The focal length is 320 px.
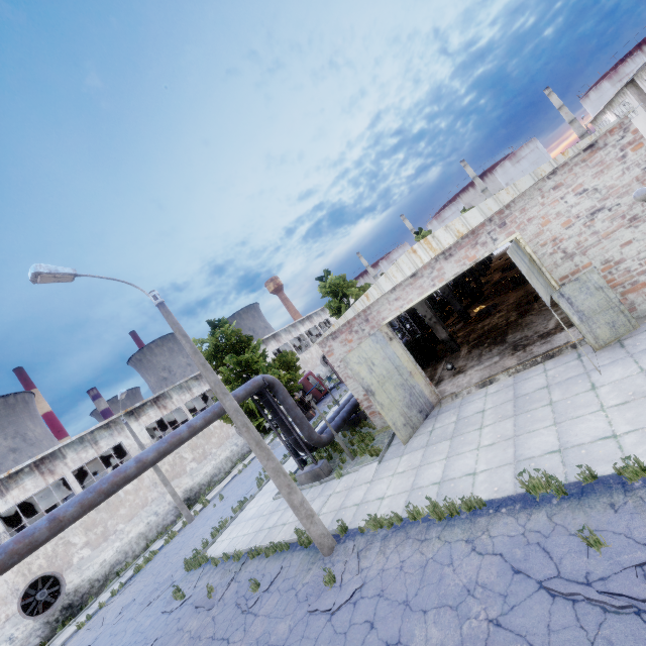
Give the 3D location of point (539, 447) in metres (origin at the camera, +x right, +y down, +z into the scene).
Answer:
(4.95, 2.85, 7.38)

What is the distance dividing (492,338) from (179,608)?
56.9 ft

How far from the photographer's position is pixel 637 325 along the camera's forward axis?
876 centimetres

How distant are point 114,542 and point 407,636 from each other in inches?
1031

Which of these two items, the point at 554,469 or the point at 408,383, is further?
the point at 408,383

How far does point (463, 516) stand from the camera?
23.0 ft

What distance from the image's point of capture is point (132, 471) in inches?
374

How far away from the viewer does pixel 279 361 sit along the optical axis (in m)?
17.8

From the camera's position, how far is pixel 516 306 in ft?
60.4

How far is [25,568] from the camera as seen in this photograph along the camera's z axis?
65.0ft

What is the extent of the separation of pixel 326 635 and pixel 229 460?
91.0 ft

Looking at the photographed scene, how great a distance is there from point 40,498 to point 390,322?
48692 mm

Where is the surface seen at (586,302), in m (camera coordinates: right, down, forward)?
(7.33, -0.57, 8.97)

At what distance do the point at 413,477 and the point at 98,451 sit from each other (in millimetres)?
26031

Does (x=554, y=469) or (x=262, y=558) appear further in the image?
(x=262, y=558)

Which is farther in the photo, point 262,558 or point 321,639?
point 262,558

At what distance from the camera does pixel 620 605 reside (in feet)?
13.0

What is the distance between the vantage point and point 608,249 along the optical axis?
9.37 m

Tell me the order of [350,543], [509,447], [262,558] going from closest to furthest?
[509,447], [350,543], [262,558]

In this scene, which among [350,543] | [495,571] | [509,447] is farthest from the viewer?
[350,543]

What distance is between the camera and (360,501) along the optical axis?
10398 mm

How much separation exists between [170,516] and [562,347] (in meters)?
29.5

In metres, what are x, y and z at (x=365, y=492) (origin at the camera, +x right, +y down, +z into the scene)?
(1.42, 5.61, 10.71)
